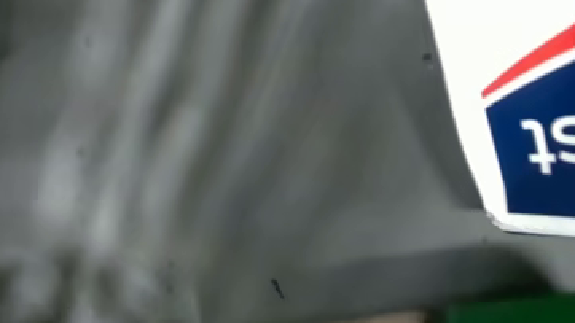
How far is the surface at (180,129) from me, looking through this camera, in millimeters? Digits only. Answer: 100
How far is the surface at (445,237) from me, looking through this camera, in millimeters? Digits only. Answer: 92
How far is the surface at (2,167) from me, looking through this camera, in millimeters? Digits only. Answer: 106
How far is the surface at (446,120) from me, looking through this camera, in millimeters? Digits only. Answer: 86
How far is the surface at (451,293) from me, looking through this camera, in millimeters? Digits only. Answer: 96
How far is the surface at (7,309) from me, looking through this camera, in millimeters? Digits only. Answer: 120
